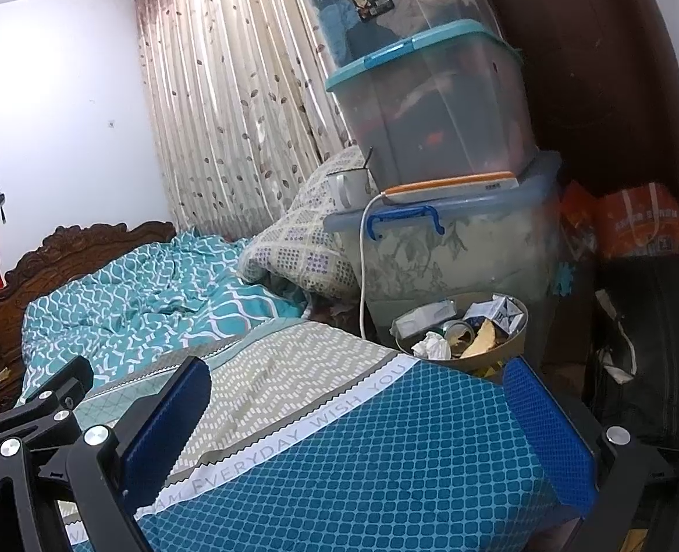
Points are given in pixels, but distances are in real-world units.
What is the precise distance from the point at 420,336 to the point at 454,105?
0.414 meters

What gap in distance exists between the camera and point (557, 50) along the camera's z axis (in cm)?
99.0

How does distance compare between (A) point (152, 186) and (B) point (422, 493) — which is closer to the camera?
(B) point (422, 493)

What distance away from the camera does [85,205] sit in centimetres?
199.6

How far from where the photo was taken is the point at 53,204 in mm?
1806

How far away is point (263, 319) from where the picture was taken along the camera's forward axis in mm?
895

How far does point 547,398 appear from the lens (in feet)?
0.287

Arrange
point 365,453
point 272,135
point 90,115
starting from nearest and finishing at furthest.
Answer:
point 365,453 < point 272,135 < point 90,115

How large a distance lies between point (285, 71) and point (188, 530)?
1.682m

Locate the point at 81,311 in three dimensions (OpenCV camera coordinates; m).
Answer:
(-1.389, 0.201, 1.561)

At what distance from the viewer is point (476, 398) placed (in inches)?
13.67

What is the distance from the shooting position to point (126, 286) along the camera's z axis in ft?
6.057

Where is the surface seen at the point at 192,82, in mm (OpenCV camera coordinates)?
(-943, -1210, 1896)

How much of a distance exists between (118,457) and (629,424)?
28.69 inches

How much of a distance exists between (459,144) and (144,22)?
291.7cm

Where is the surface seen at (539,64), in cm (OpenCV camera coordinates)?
(77.2, -82.3, 106.0)

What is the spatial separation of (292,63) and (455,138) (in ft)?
3.757

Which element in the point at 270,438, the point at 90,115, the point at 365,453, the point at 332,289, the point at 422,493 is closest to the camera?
the point at 422,493

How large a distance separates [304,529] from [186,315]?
3.552 ft

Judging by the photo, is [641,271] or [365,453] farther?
[641,271]

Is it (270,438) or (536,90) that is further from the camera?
(536,90)

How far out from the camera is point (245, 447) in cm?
38.5

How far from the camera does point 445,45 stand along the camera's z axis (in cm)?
51.8
